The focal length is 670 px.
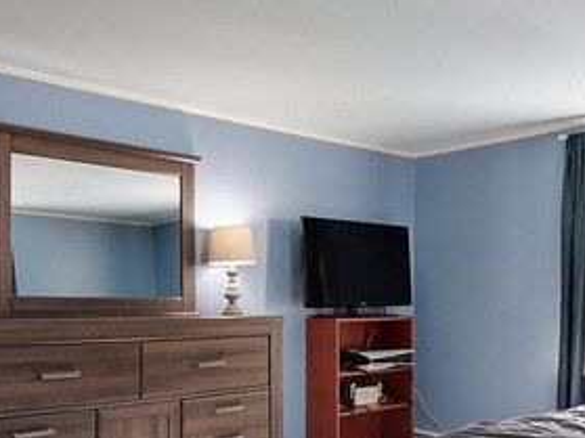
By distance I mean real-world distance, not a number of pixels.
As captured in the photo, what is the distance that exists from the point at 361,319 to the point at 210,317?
3.55ft

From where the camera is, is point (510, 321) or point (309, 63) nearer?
point (309, 63)

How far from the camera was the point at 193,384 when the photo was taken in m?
3.30

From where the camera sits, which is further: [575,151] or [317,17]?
[575,151]

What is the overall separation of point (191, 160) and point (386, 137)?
55.6 inches

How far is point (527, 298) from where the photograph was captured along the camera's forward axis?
4244mm

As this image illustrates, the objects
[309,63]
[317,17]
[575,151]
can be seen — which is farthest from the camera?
[575,151]

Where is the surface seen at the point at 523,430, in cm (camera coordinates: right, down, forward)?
(86, 79, 234)

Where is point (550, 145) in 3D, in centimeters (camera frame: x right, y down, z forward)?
(168, -48, 425)

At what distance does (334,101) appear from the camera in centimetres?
384

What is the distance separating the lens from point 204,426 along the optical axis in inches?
130

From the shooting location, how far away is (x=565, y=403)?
3809mm

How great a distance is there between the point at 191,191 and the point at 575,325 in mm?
2402

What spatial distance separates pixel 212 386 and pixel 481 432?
1.47 m

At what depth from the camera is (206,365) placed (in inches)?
132

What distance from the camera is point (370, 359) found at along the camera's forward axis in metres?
4.18

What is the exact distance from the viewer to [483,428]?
95.1 inches

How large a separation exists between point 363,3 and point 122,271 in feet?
6.15

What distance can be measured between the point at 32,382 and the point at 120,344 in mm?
392

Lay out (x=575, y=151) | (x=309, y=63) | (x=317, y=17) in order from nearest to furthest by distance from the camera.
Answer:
(x=317, y=17) → (x=309, y=63) → (x=575, y=151)

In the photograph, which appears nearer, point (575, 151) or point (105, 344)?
point (105, 344)

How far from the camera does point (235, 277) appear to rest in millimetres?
3936

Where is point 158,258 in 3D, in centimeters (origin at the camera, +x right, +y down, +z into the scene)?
(-71, 23, 375)
